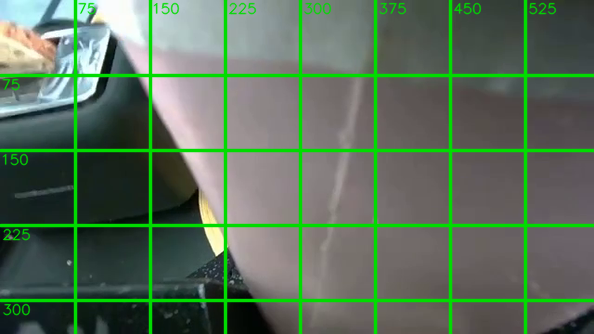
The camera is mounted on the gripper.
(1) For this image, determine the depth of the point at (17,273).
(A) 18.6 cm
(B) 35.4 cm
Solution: B
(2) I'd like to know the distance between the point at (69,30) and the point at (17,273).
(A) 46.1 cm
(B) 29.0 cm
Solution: B
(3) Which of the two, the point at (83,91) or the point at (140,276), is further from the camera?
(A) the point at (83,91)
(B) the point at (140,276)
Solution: B
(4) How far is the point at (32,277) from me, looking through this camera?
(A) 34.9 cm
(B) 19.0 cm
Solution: A
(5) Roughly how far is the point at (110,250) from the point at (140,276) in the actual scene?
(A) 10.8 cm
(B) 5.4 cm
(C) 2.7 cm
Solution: B
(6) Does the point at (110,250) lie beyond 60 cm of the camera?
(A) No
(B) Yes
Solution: A
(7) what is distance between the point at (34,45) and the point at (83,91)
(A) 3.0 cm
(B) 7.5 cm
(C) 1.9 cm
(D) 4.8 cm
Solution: B
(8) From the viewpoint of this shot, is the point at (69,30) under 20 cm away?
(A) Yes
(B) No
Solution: B
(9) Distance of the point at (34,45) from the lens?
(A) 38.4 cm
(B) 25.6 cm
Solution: B
